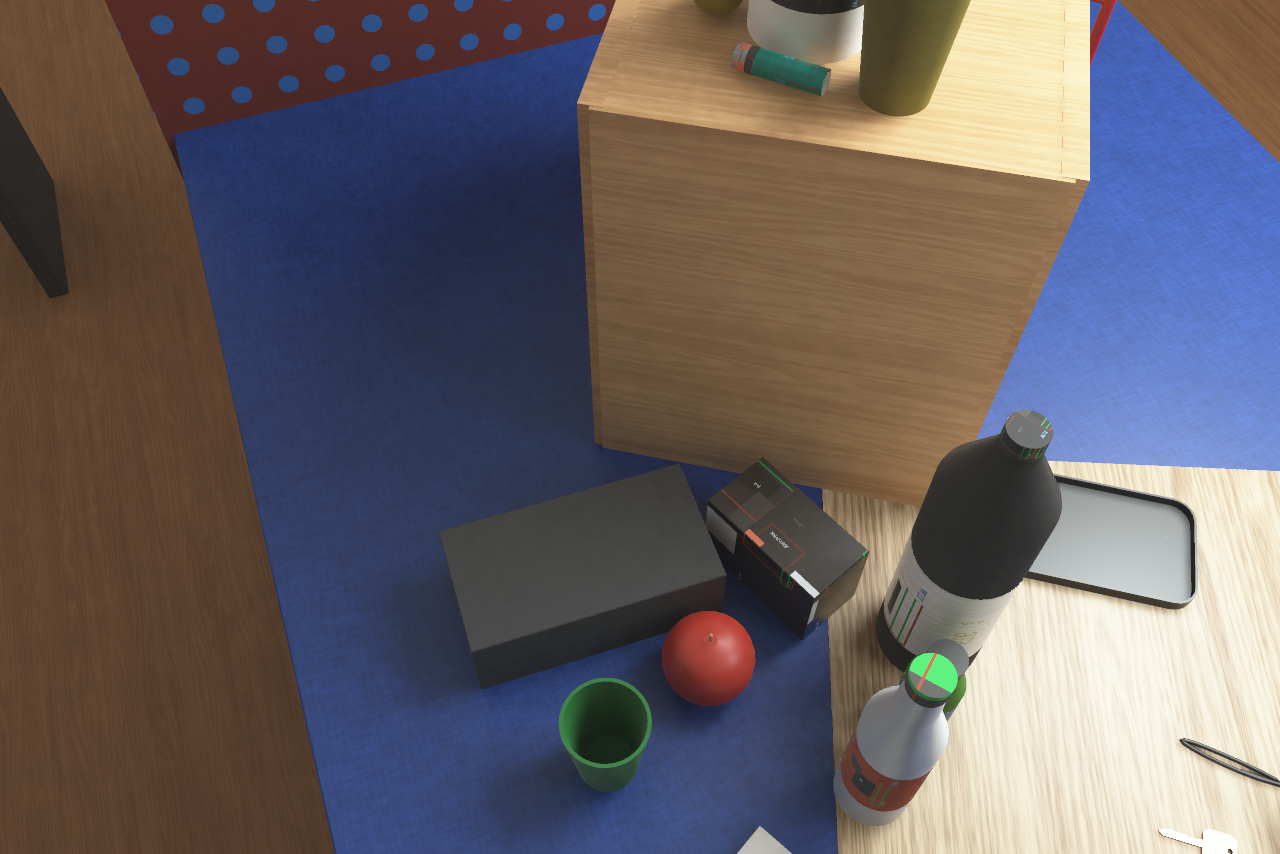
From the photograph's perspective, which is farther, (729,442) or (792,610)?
(729,442)

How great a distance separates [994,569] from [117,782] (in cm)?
141.2

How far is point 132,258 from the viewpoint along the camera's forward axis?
7.447 ft

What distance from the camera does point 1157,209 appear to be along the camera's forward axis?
1278 millimetres

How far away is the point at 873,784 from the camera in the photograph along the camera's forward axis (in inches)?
32.48

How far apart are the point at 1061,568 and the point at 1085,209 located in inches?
18.27

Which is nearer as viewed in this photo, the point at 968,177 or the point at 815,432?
the point at 968,177

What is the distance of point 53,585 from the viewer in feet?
6.12

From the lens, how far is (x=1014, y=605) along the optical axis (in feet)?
3.29

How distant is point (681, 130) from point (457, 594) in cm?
40.8

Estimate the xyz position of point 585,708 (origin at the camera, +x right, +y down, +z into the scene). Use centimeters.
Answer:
(-4.2, 21.7, 88.9)

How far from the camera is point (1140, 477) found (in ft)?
3.54

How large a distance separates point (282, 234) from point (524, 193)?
267mm

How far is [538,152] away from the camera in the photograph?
1326mm

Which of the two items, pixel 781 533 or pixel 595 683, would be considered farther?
pixel 781 533

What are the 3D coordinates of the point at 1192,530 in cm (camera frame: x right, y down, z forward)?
(49.8, 9.3, 103.7)

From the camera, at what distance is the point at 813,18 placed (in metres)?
0.76

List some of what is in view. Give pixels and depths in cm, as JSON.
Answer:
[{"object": "box", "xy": [784, 547], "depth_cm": 94.3}, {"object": "bottle", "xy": [896, 743], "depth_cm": 77.1}]
